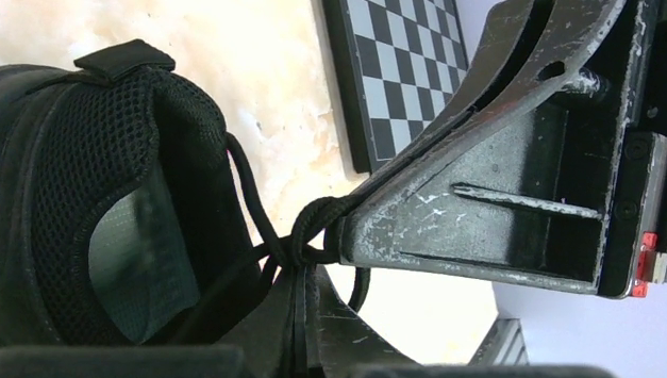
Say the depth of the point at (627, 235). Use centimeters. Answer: 13.9cm
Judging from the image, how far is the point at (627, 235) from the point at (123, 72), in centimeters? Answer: 14.6cm
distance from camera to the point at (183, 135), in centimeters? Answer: 12.2cm
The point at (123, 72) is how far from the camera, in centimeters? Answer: 10.8cm
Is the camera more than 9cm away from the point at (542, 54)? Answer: yes
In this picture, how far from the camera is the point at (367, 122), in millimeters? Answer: 389mm
